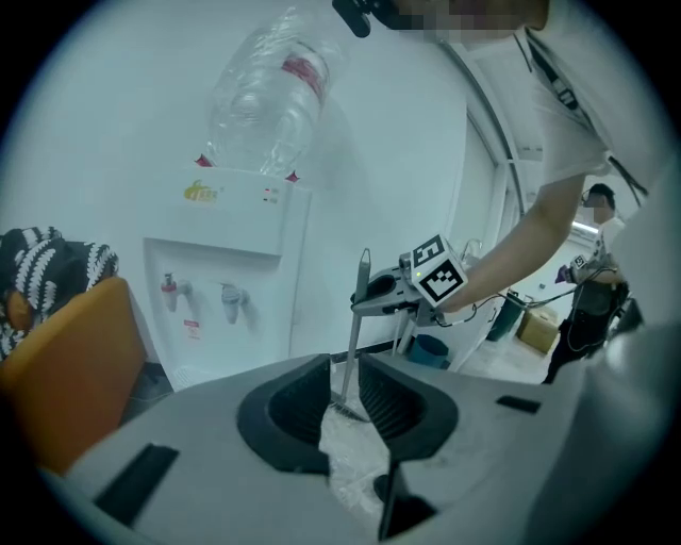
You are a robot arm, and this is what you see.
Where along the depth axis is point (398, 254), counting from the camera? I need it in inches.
approx. 36 in
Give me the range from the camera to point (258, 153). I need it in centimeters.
approx. 23 cm
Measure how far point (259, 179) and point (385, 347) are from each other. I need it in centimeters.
approx. 131 cm
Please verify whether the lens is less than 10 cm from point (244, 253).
no
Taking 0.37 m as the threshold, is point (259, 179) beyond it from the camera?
no
